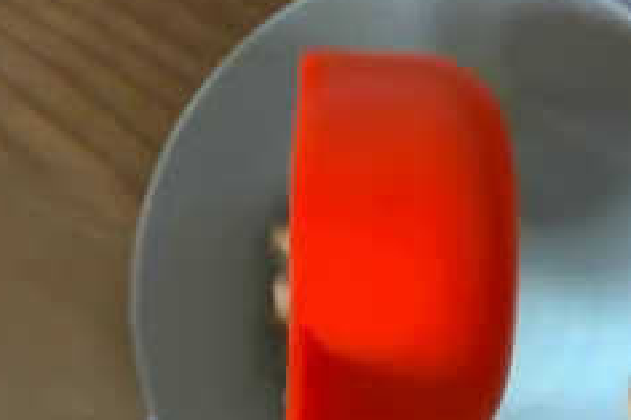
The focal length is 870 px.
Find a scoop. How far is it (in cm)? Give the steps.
Location: (402, 226)
Edge pixels: (292, 309), (511, 315)
Size in the image = √((511 − 292)² + (315 − 309)²) = 219 px
Real size ≈ 2.6 cm
Depth = focal length × real size / size in the image = 870 × 2.6 / 219 = 10.3 cm
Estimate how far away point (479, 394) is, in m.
0.100
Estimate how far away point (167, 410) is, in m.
0.181
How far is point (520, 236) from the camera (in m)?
0.191
